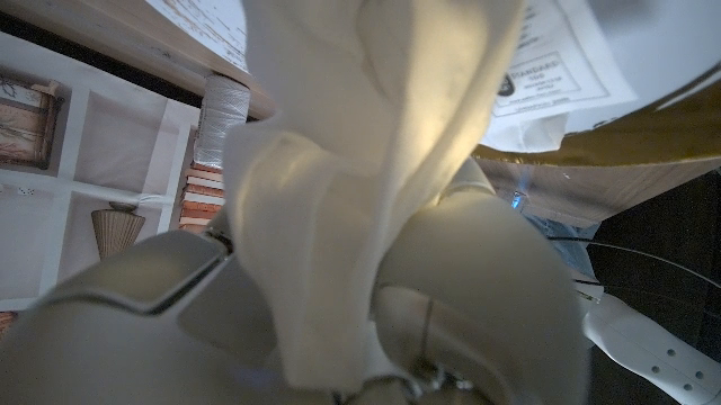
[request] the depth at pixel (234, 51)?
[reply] Estimated at 16.6 cm.
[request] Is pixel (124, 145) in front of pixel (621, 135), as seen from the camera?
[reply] no
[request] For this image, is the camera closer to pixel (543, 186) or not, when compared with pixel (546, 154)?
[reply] no
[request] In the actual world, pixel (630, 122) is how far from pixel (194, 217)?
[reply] Around 67.8 cm.
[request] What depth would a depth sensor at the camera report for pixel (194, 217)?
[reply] Roughly 57.3 cm.
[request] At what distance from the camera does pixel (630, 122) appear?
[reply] Maybe 11.7 cm.
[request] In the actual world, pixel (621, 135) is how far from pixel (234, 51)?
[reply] Estimated: 22.6 cm.
